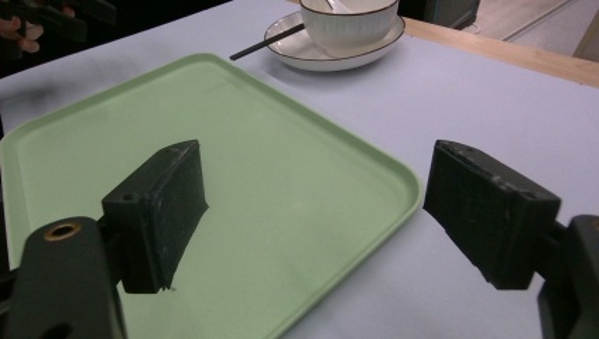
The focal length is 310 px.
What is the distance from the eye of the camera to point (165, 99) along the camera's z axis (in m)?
0.38

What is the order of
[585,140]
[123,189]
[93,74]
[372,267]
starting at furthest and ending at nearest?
[93,74], [585,140], [372,267], [123,189]

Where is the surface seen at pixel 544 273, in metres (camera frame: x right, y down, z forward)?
(0.056, 0.024, 0.070)

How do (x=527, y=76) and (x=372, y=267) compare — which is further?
(x=527, y=76)

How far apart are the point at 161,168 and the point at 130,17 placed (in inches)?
26.38

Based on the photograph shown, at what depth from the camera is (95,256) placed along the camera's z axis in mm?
61

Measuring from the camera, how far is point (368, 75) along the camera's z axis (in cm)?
36.5

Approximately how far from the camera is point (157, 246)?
7.5cm

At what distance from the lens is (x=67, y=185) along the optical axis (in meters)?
0.29

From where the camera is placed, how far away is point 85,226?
2.72 inches

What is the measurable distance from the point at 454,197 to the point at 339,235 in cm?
12.9

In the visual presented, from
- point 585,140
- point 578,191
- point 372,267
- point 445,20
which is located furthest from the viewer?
point 445,20

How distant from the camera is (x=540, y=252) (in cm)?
7.1

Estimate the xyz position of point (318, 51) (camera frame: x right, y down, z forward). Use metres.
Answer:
(0.026, -0.157, 0.409)

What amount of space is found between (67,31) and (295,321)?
1.291 ft

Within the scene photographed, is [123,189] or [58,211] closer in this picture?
[123,189]

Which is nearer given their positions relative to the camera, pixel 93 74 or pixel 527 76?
pixel 527 76

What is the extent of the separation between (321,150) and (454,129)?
0.12m

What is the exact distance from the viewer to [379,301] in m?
0.18

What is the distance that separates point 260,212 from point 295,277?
0.06 meters

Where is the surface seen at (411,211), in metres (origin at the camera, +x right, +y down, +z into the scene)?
(0.077, 0.029, 0.210)

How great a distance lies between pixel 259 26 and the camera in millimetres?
526

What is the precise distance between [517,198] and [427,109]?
10.11 inches
